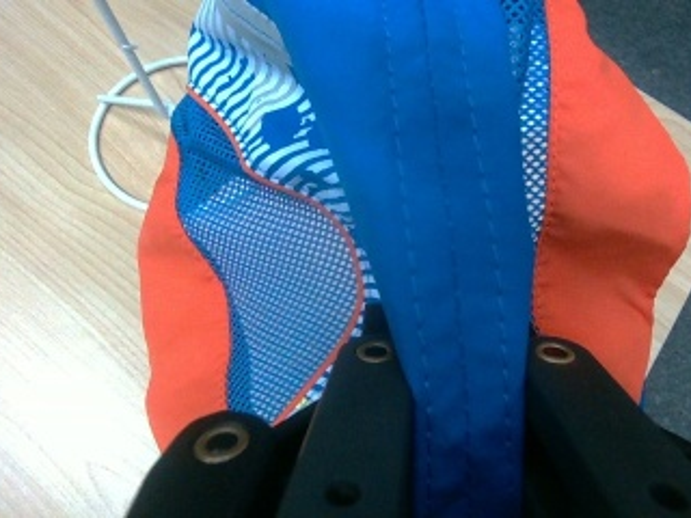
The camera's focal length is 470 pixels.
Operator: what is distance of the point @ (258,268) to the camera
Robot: 12.7 centimetres
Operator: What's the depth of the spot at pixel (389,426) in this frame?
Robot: 6.1 centimetres
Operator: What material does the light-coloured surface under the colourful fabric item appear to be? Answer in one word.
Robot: Wood
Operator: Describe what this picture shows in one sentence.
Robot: A black gripper is at a blue, orange and white fabric item with mesh panels, above a light wood-look surface with a thin white looped object nearby.
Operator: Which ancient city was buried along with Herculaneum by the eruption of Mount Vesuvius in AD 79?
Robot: Pompeii
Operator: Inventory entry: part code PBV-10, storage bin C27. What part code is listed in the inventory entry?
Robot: PBV-10
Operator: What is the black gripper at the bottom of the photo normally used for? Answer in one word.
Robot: Grasping
